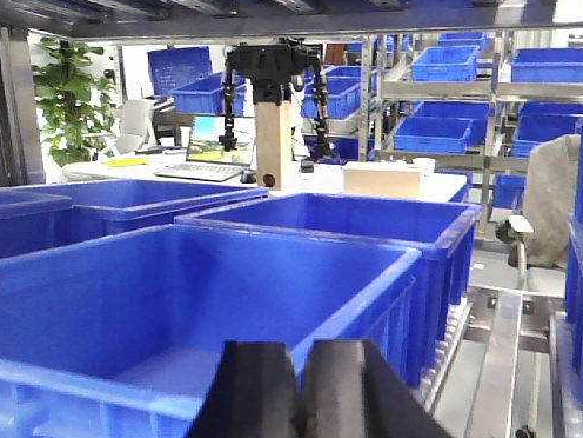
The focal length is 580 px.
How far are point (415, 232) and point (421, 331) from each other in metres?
0.429

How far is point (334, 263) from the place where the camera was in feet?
2.080

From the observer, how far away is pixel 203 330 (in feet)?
2.309

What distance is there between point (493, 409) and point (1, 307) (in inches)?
18.92

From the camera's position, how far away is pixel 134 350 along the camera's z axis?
0.653 meters

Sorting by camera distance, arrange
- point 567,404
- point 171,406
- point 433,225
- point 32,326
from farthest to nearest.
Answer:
point 433,225 → point 567,404 → point 32,326 → point 171,406

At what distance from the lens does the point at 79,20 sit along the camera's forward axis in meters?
1.152

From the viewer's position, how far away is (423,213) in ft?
3.419

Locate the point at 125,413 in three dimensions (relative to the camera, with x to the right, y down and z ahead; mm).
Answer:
(-67, 79, 236)

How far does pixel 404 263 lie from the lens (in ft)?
1.816

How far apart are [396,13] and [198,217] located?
488mm

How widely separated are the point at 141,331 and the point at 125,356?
3.4 cm

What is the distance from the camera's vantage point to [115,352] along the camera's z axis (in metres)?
0.620

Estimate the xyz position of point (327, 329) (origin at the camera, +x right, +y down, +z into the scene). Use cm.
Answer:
(2.2, 6.9, 36.4)

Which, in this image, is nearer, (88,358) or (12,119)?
(88,358)

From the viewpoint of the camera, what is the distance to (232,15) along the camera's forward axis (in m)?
1.062

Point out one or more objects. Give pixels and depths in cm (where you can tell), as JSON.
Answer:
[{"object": "laptop", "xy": [202, 152]}, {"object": "potted plant", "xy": [66, 99]}, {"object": "desk", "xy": [307, 183]}, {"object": "cardboard box", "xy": [383, 177], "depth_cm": 166.5}, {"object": "large open tub", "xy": [155, 312], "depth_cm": 68.1}, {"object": "roller conveyor", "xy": [495, 359], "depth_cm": 73.5}]

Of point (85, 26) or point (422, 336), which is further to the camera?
point (85, 26)
